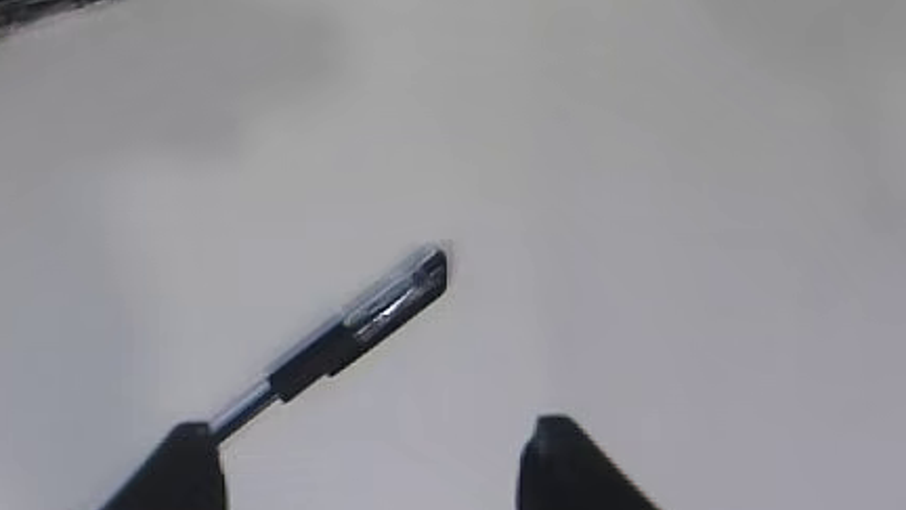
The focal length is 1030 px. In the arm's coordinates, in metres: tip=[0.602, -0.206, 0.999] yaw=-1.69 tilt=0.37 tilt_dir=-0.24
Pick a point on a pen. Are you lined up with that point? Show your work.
Pen: at (26, 5)
Spot straight below the gripper: (326, 274)
Gap right in the picture ~ -0.093 m
Gap up in the picture ~ 0.086 m
Picture right, in the arm's axes = (cos(yaw), sin(yaw)) = (cos(-1.69), sin(-1.69)) = (-0.119, -0.993)
Picture up, in the arm's axes = (-sin(yaw), cos(yaw)) = (0.993, -0.119)
Move = gap right * picture right + gap up * picture up = -0.093 * (-0.119, -0.993) + 0.086 * (0.993, -0.119) = (0.096, 0.082) m
Goal = tip + move = (0.602, -0.206) + (0.096, 0.082) = (0.698, -0.124) m
Distance to move = sqrt(0.096**2 + 0.082**2) = 0.126 m
Lined up (within 0.02 m)? 0.126 >= 0.02, so no
